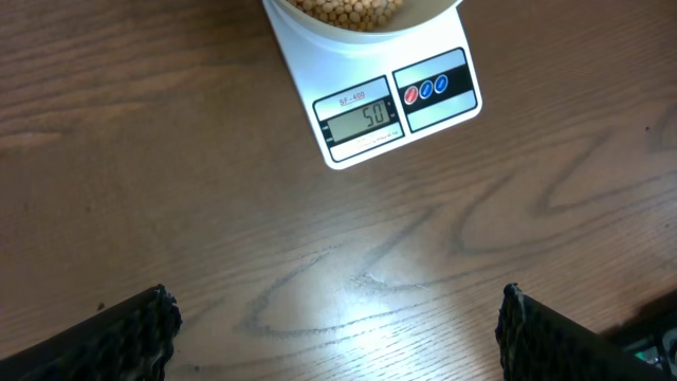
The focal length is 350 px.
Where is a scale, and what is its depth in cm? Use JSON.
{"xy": [388, 90], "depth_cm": 29.1}
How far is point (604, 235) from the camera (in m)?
0.35
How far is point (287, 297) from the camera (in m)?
0.32
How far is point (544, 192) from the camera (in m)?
0.34
